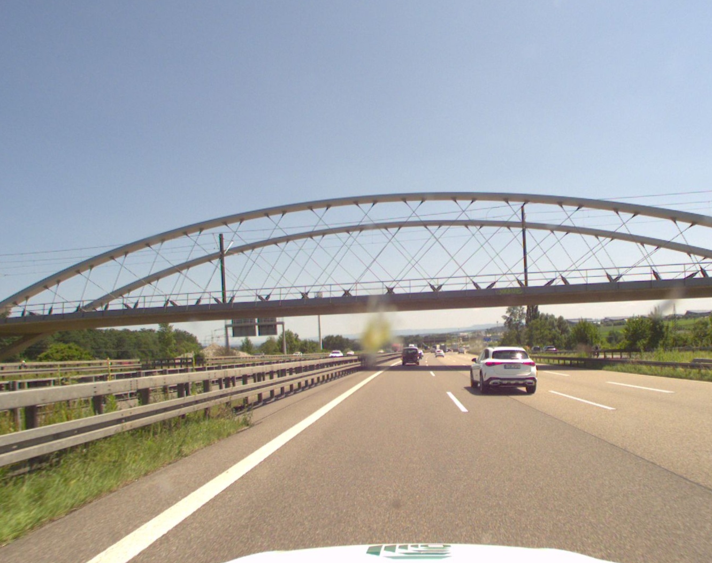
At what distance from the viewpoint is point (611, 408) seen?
12.1 meters

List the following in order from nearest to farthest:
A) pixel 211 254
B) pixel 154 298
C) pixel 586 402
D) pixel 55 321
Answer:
pixel 586 402
pixel 154 298
pixel 55 321
pixel 211 254

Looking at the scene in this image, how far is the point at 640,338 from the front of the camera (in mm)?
74724

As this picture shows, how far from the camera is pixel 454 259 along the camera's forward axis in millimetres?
41637

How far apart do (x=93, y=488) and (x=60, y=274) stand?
5347 centimetres

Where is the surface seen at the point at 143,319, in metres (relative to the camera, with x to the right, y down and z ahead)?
(-21.13, 3.97, 54.34)

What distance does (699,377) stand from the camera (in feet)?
74.1

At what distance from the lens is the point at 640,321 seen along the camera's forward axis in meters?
74.4

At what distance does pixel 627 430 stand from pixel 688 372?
1875 centimetres

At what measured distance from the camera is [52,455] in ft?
21.3

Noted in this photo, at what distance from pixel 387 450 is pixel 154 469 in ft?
10.6

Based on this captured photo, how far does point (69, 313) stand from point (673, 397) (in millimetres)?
51940

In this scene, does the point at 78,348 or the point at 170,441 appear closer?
the point at 170,441

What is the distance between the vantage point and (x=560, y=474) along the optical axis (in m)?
5.72

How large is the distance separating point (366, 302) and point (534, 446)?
35308 mm

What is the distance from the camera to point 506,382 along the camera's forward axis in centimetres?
1539

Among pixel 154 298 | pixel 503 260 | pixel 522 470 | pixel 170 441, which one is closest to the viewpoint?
pixel 522 470

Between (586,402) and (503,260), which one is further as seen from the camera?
(503,260)

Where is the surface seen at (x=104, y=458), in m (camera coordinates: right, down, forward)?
(-3.03, 2.14, 6.39)

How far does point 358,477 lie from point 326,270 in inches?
1549

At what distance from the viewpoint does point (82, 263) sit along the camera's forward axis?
52009mm

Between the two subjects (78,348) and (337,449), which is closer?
(337,449)

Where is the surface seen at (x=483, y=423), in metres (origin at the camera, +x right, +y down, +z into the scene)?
(2.69, 2.91, 10.38)
